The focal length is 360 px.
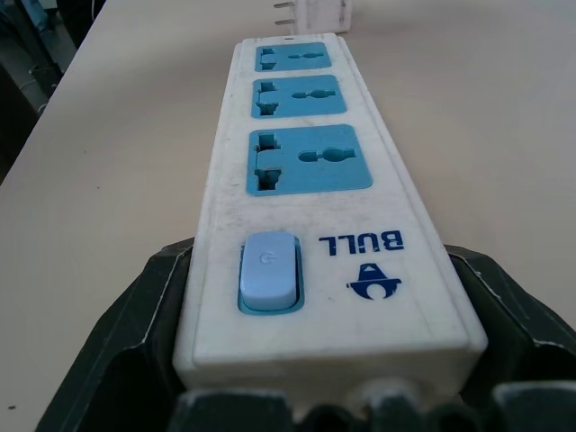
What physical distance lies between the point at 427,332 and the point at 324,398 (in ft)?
0.077

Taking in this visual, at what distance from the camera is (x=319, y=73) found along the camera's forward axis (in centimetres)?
14.2

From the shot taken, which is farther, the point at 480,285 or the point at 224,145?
the point at 224,145

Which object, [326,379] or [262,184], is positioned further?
[262,184]

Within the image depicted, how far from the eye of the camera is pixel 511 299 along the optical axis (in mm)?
64

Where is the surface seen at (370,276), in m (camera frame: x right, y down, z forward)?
(0.017, 0.012, 0.070)

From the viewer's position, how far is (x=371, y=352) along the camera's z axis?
6.1 centimetres

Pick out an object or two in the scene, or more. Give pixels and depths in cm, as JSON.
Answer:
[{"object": "power strip", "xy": [315, 180], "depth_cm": 9.2}]

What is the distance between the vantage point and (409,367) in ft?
0.209

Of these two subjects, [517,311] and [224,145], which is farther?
[224,145]

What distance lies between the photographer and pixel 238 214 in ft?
0.277

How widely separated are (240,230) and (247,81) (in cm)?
8.3

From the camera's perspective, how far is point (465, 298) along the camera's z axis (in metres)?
0.066

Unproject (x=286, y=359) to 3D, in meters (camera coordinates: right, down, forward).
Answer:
(0.001, 0.025, 0.060)

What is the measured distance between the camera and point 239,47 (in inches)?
6.73

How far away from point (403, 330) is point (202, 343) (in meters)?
0.035

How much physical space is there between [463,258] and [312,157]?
49 mm

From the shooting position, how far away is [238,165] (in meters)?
0.099
